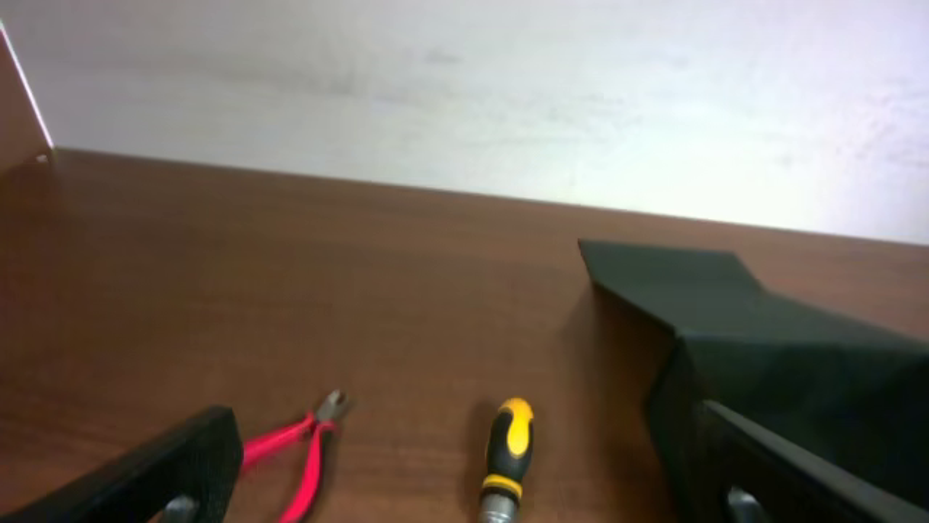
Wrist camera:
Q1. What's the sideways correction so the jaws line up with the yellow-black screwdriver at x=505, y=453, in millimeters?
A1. Right: 26 millimeters.

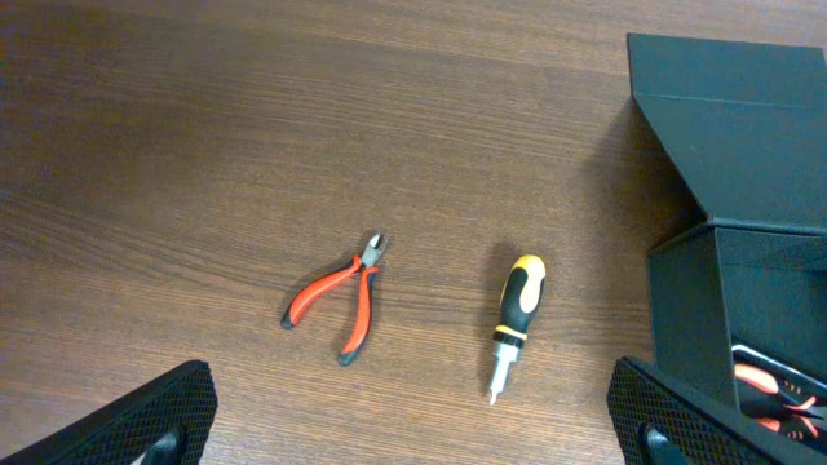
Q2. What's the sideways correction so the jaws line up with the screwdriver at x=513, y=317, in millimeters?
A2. Right: 77 millimeters.

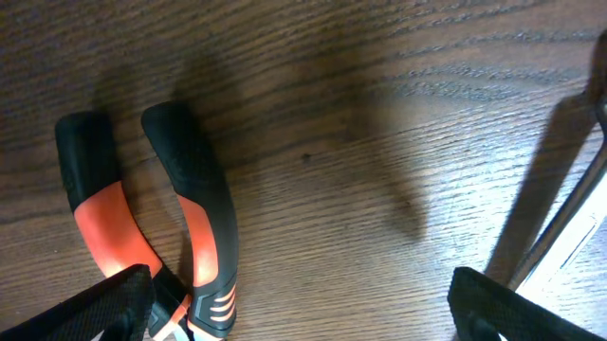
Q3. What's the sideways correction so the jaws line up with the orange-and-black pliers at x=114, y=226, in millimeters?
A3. Left: 65 millimeters.

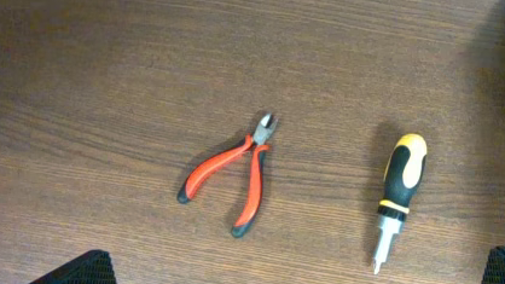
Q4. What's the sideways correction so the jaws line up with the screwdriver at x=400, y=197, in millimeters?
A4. Right: 81 millimeters.

